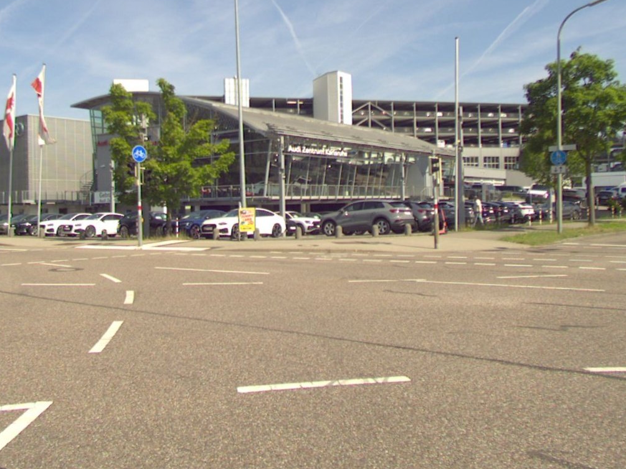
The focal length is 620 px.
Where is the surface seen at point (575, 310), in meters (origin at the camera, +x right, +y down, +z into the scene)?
(3.29, 0.91, 8.46)

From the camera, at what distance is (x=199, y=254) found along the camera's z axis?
65.8 ft

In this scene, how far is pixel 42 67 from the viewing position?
3015 cm

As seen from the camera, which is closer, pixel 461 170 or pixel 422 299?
pixel 422 299

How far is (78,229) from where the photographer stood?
3221 cm

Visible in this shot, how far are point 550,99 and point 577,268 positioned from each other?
16956 mm

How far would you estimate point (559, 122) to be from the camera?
28103 millimetres

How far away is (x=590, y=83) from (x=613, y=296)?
22067mm

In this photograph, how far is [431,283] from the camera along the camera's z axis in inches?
445

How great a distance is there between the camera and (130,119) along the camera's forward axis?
1002 inches

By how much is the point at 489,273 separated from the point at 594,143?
722 inches

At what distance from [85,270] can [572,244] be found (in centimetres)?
1755

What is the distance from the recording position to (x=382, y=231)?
1115 inches

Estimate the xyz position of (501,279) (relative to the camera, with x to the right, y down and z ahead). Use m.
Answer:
(3.44, 0.80, 12.18)

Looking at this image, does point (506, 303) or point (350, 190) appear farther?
point (350, 190)

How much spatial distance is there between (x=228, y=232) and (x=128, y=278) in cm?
1423

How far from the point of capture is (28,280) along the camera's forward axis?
11951 mm

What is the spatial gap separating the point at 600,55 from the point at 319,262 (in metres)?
19.5

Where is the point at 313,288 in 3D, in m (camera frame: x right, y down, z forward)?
(-0.02, 0.89, 10.58)

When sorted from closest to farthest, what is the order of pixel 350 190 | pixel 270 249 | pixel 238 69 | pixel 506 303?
pixel 506 303 < pixel 270 249 < pixel 238 69 < pixel 350 190

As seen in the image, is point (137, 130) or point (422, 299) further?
point (137, 130)

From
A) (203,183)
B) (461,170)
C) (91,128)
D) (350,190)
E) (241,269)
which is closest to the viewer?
(241,269)

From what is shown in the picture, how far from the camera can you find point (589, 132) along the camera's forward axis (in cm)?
2818
